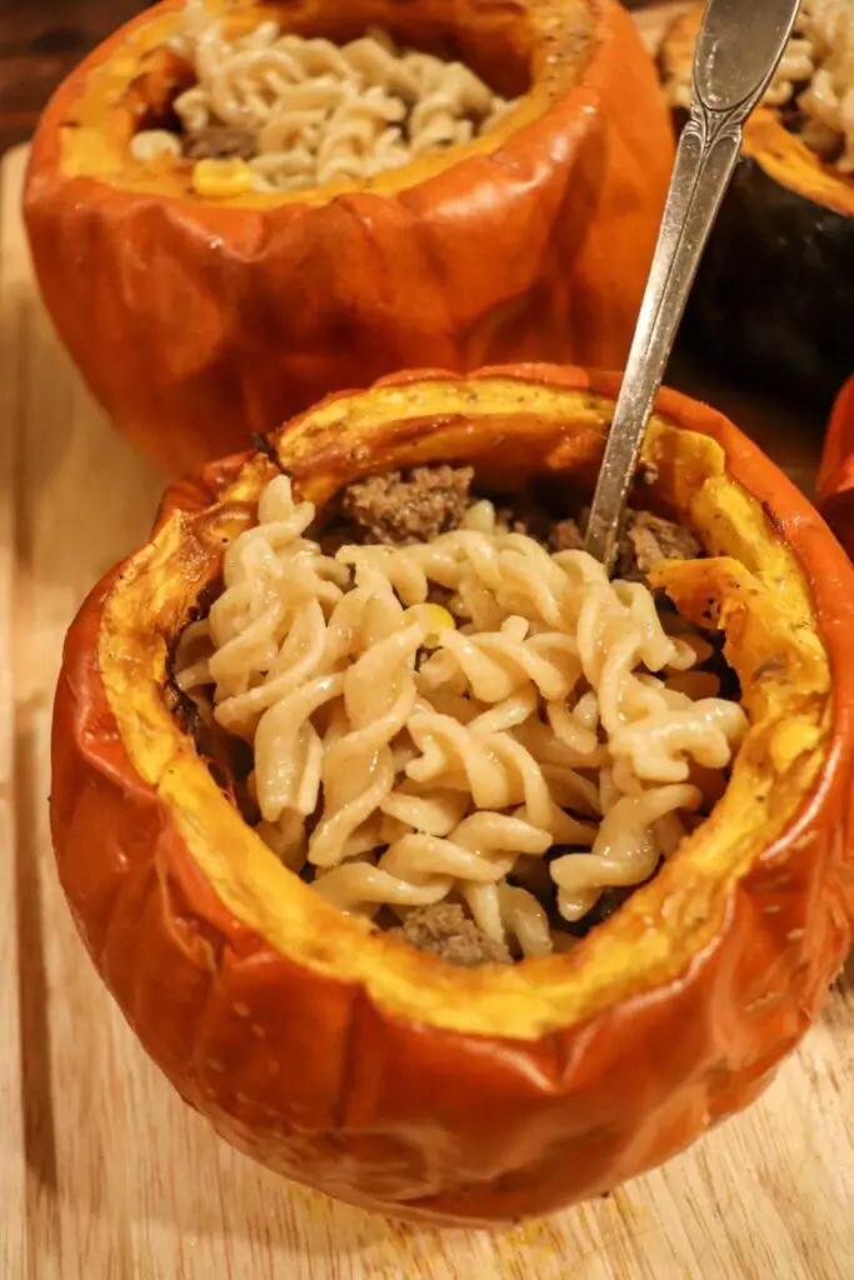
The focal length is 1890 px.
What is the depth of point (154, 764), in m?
0.323
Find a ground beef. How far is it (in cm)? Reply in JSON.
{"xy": [409, 503], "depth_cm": 36.5}
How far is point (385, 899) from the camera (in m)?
0.318
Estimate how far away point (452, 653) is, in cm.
33.7
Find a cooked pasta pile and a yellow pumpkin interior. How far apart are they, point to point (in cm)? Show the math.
Cooked pasta pile: at (457, 718), depth ~ 34.0 cm
Yellow pumpkin interior: at (698, 588), depth ~ 34.0 cm
Gap across the image ~ 4.9 cm
Depth gap = 34.0 - 34.0 = 0.0 cm
Total distance = sqrt(gap across the image**2 + depth gap**2) = sqrt(4.9**2 + 0.0**2) = 4.9 cm
